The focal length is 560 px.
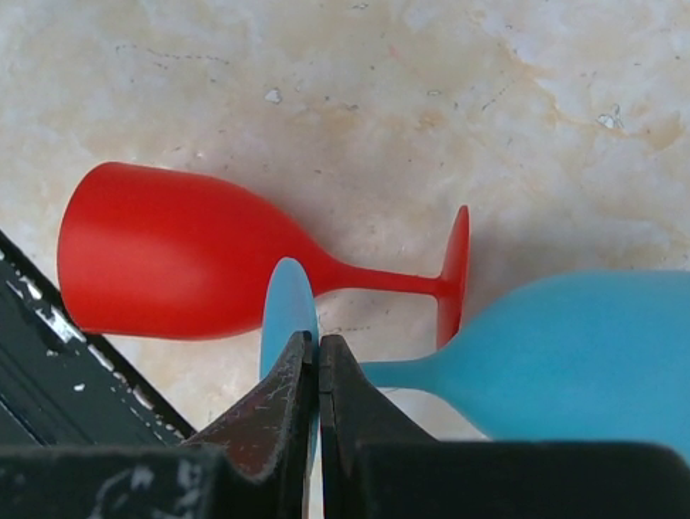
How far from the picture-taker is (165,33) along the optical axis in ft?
1.01

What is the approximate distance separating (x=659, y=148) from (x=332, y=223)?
6.48 inches

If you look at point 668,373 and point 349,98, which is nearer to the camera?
point 668,373

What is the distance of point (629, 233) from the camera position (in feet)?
0.89

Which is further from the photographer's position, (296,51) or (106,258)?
(296,51)

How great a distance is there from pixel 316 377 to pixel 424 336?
0.574 ft

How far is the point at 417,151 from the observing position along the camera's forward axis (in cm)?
28.7

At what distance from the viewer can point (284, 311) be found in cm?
18.1

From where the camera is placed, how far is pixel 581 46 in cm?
27.7

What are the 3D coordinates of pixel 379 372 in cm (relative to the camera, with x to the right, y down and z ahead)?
(1.1, 3.7, 18.4)

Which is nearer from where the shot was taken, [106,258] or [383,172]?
[106,258]

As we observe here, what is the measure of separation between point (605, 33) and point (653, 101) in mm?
41

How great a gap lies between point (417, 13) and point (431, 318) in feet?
0.52

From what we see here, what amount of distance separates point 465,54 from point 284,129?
101mm

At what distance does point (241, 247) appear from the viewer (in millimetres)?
231

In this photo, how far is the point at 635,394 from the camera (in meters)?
0.18

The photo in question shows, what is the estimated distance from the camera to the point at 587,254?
0.27 m

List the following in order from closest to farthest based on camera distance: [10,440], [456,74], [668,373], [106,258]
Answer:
[668,373] < [106,258] < [456,74] < [10,440]

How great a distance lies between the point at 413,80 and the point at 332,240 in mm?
93

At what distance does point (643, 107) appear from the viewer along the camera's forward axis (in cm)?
27.2

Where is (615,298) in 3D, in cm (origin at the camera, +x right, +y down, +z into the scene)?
(9.4, 1.4, 19.5)

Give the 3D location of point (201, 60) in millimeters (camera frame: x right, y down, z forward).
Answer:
(-79, -110, 305)

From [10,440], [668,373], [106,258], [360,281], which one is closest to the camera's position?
[668,373]
